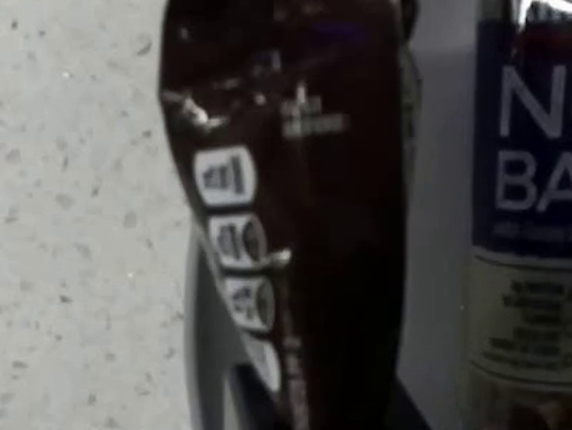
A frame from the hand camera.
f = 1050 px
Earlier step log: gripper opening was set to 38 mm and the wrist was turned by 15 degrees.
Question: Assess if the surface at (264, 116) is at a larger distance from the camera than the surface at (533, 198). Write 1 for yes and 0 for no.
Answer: 0

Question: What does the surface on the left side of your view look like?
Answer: It is a pale, off-white surface with small darker speckles.

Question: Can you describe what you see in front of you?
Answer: A shiny dark brown wrapper with a row of pale printed labels fills the middle of the view. To its right is part of another package with a blue section and large white letters, and a pale speckled surface is visible on the left.

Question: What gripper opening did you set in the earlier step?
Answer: 38 mm

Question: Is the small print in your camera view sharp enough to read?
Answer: No, the image is blurry, so the small print can't be made out.

